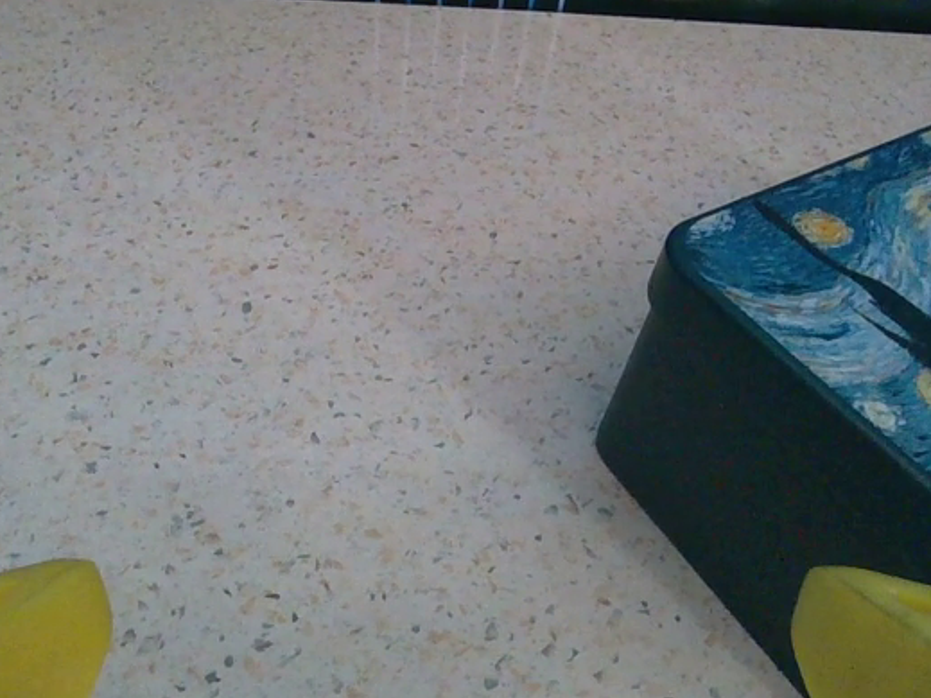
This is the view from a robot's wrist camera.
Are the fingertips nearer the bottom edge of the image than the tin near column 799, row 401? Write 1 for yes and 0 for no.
1

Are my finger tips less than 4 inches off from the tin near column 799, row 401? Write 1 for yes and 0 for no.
1

